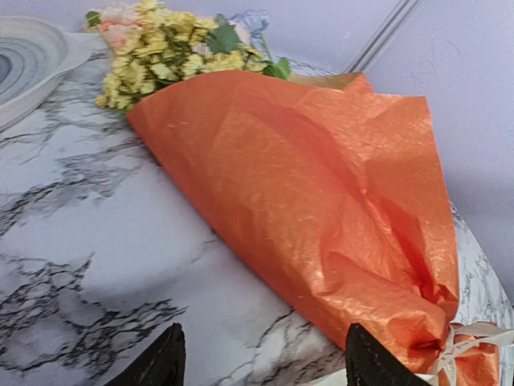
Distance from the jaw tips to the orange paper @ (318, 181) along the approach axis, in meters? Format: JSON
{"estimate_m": 0.089}
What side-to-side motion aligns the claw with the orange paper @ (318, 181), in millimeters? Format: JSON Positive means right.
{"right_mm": 33}
